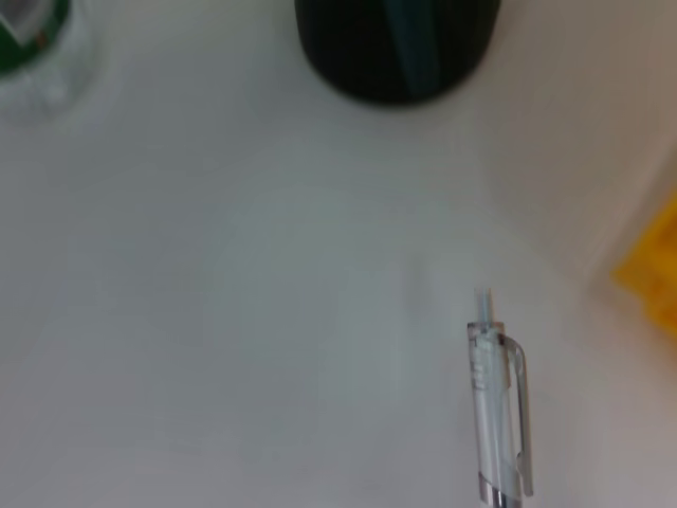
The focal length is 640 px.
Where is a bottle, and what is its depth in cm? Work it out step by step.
Position in the image: (391, 52)
Edges: (305, 51), (485, 51)
Size in the image = 485 − 305 = 180 px
True size ≈ 7.2 cm
Distance = focal length × true size ÷ size in the image = 640 × 7.2 ÷ 180 = 25.6 cm
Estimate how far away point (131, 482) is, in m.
0.227
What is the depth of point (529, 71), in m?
0.262
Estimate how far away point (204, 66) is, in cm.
26.8
